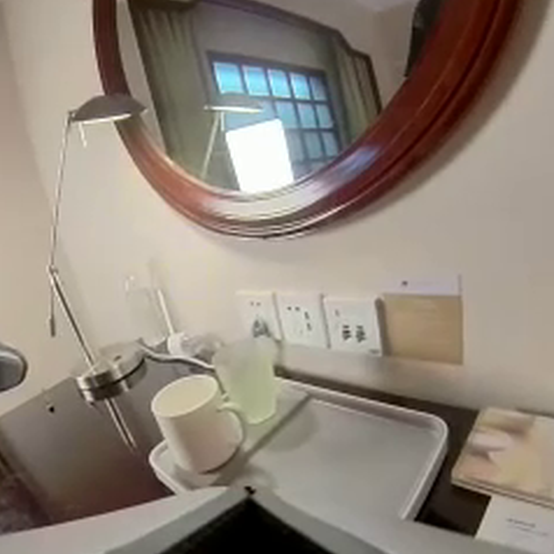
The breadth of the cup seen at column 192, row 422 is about 8.8 centimeters.
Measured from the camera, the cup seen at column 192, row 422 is 37.4 centimeters away.
